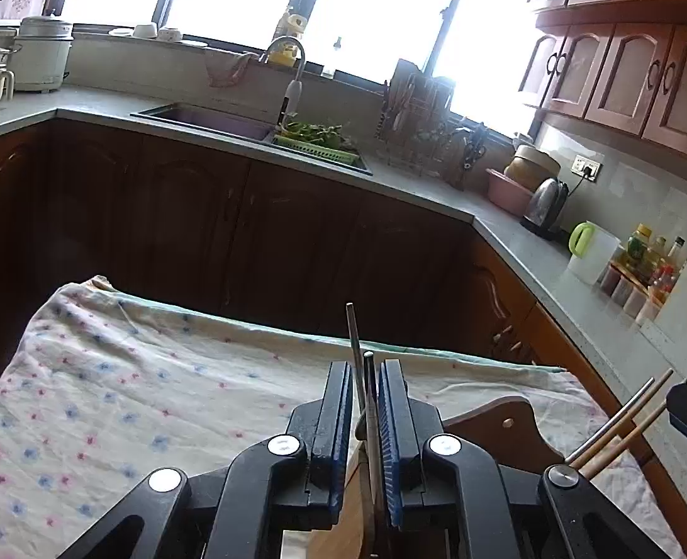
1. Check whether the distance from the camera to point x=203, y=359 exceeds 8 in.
yes
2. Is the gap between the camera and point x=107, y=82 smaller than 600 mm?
no
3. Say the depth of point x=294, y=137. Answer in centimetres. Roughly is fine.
120 cm
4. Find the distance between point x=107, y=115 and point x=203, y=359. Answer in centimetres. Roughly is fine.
98 cm
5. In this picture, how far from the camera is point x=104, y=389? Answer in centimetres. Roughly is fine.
30 cm
